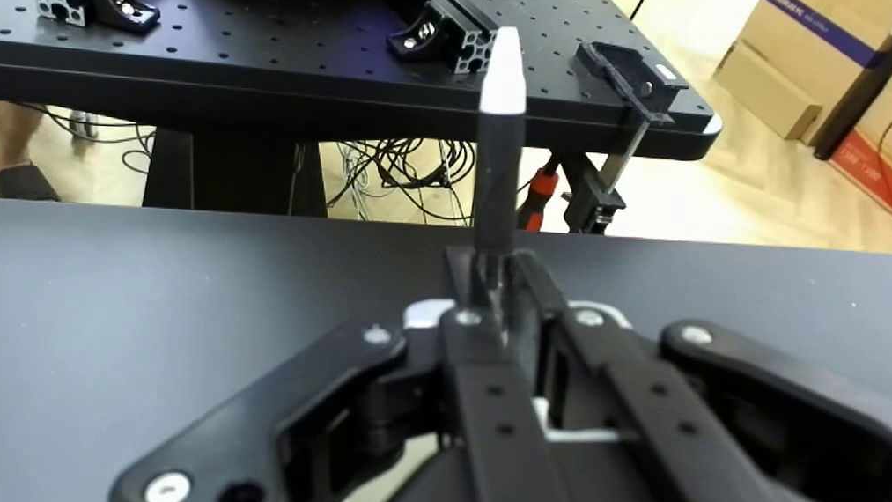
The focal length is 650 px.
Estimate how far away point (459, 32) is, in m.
0.419
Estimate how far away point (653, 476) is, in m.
0.085
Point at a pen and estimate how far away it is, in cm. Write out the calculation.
Location: (498, 164)
Edges: (477, 140), (523, 143)
Apparent span = √((523 - 477)² + (143 - 140)²) = 46 px
Physical span ≈ 1.1 cm
Distance from the camera = focal length × physical span / apparent span = 650 × 1.1 / 46 = 15.5 cm
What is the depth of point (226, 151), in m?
0.489
